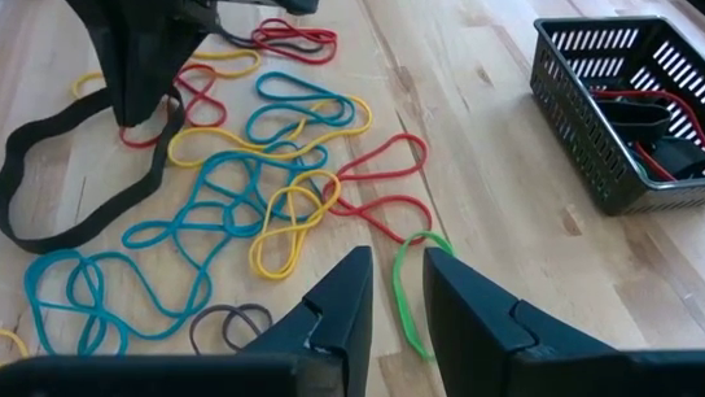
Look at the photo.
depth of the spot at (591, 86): 33.5 centimetres
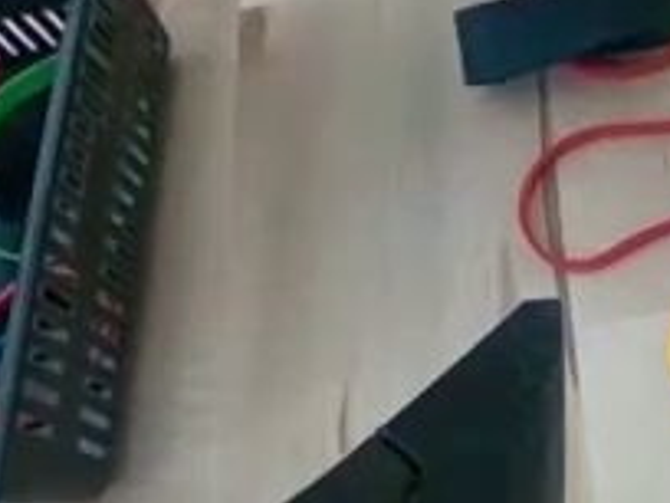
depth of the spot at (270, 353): 26.8 centimetres
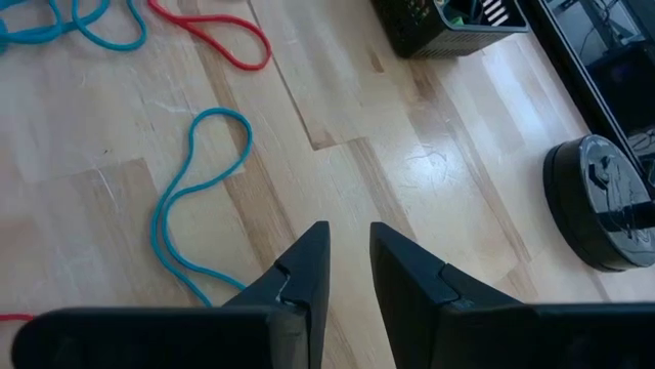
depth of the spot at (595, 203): 27.4 centimetres
